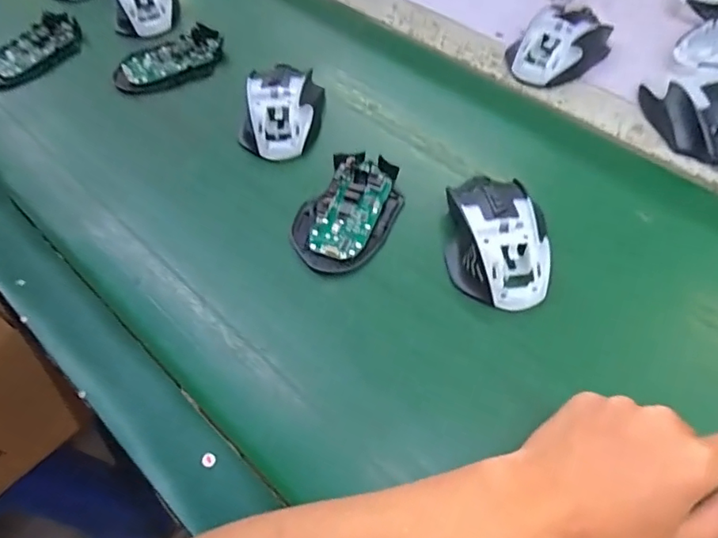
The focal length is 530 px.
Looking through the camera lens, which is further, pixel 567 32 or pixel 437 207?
pixel 567 32

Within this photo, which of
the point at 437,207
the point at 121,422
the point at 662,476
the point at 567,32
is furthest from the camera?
the point at 567,32

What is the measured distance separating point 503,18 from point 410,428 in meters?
0.463

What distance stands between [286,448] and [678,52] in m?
0.500

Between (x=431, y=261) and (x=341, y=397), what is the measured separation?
129 mm

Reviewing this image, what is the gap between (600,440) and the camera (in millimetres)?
270

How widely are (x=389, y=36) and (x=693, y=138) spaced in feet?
1.013

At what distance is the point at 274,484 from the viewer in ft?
1.100

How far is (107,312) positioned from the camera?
40.7 cm

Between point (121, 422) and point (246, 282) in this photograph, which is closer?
point (121, 422)

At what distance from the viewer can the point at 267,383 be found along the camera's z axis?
361 millimetres

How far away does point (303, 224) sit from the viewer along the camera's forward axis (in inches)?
16.97

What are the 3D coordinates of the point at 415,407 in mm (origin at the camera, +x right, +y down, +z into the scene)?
(37, 93, 353)

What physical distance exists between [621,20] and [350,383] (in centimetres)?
49.6

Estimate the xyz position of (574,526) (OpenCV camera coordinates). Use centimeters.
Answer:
(10.1, 12.1, 24.9)

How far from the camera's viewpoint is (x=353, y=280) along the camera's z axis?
40.4 cm

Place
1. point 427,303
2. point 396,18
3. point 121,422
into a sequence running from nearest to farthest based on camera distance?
point 121,422
point 427,303
point 396,18

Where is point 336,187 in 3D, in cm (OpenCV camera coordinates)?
(-1.9, -6.8, 44.3)

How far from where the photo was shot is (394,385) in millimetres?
359

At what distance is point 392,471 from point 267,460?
8.1cm

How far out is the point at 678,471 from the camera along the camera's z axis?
0.249 metres

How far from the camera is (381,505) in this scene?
0.266 meters

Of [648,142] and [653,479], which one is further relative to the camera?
[648,142]
